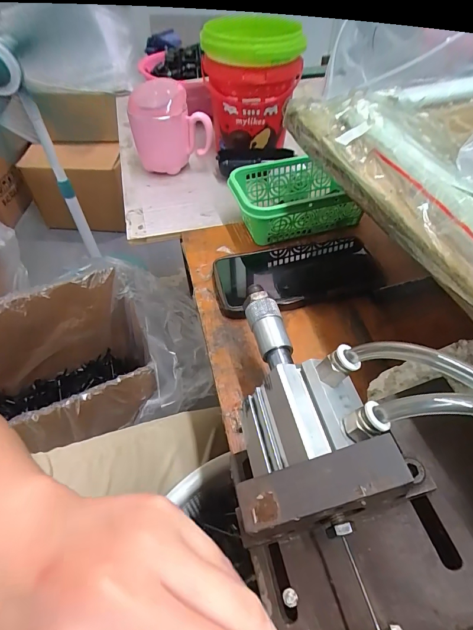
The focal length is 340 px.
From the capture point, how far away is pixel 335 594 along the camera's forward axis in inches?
6.81

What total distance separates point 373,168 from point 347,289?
12.6 centimetres

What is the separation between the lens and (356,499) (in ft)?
0.44

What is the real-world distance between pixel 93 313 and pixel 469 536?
763 millimetres

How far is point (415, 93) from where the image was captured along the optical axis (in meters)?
0.28

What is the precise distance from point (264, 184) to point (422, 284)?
21.3cm

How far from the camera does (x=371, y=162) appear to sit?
237mm

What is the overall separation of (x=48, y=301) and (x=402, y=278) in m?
0.69

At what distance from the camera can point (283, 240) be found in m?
0.40

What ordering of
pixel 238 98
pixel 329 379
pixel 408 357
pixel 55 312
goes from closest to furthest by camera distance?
1. pixel 408 357
2. pixel 329 379
3. pixel 238 98
4. pixel 55 312

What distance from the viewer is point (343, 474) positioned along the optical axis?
0.14m

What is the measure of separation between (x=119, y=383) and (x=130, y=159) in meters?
0.36

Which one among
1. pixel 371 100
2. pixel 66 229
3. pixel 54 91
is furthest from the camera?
pixel 66 229

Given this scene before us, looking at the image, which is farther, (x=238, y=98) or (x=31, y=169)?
(x=31, y=169)

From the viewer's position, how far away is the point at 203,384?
1.924 ft

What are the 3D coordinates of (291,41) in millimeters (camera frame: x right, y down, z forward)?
(68, -339, 421)

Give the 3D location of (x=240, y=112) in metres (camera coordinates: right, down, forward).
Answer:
(0.005, -0.272, 0.457)

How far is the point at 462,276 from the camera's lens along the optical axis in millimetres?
167

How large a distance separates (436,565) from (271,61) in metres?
0.50

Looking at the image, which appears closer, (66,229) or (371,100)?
(371,100)

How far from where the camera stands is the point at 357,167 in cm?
23.9

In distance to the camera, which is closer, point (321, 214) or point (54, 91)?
point (321, 214)

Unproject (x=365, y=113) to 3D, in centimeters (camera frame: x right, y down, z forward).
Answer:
(9.9, -15.4, 26.0)
